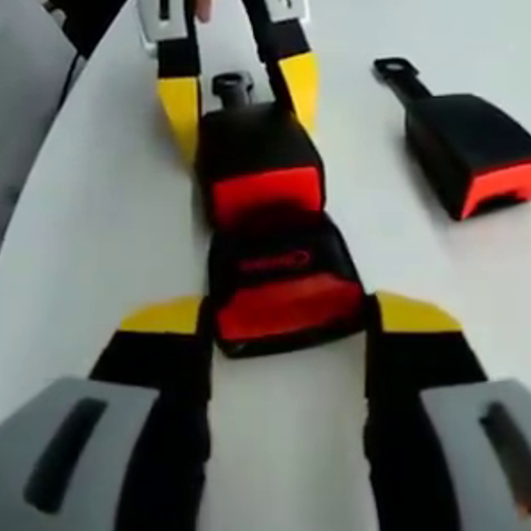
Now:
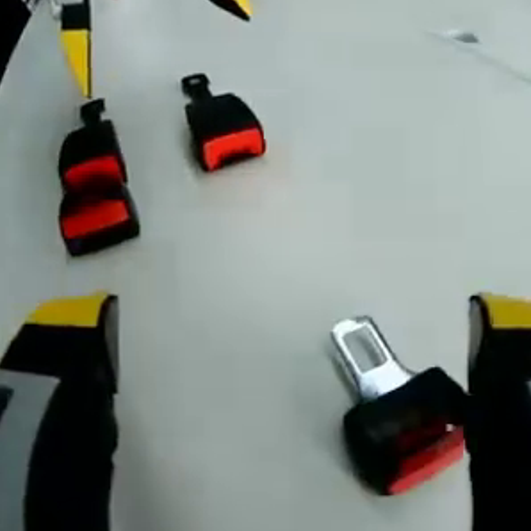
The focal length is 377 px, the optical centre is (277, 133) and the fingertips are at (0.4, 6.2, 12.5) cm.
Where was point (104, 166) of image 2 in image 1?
[295, 184]
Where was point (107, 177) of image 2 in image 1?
[304, 205]
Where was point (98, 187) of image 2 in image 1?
[288, 221]
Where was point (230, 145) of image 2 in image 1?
[505, 183]
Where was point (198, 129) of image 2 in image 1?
[459, 150]
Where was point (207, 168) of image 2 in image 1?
[459, 213]
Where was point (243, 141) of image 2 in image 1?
[520, 179]
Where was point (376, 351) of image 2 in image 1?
out of view
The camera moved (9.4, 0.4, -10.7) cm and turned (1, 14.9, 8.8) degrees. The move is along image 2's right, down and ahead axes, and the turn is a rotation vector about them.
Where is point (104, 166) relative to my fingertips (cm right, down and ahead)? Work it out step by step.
Match in image 1: (295, 184)
Lens distortion: too large to triangulate
Depth by eye ≈ 24.5 cm
Right of the camera ≈ -12.2 cm
Down from the camera ≈ 2.3 cm
Offset = (right, down, depth) − fingertips = (-12.2, 2.3, 24.5) − (0.4, 6.2, 12.5) = (-12.6, -3.9, 12.0) cm
Between the fingers? no
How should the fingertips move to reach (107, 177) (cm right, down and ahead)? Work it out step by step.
Match in image 1: (304, 205)
Lens distortion: too large to triangulate
Depth by eye ≈ 24.5 cm
Right of the camera ≈ -11.9 cm
Down from the camera ≈ 3.1 cm
Offset = (right, down, depth) − fingertips = (-11.9, 3.1, 24.5) − (0.4, 6.2, 12.5) = (-12.3, -3.1, 12.0) cm
Between the fingers? no
